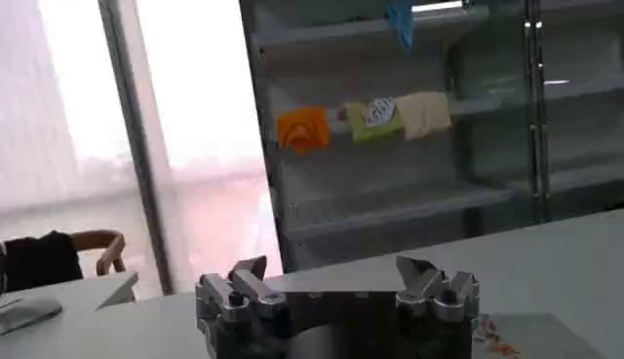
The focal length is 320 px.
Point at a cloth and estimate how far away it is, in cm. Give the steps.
Location: (423, 106)
Endpoints: (419, 93), (430, 133)
Span in pixels = sqrt((430 - 419)**2 + (133 - 93)**2) = 41 px
Actual span ~ 15.6 cm
Distance = focal length * actual span / span in pixels = 320 * 15.6 / 41 = 121.8 cm
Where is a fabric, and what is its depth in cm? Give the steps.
Location: (302, 125)
Endpoints: (278, 134), (327, 127)
Span in pixels = sqrt((327 - 278)**2 + (134 - 127)**2) = 49 px
Actual span ~ 17.7 cm
Distance = focal length * actual span / span in pixels = 320 * 17.7 / 49 = 115.6 cm
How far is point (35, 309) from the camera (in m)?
0.617
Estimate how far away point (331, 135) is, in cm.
117.2
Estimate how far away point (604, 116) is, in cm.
167.0
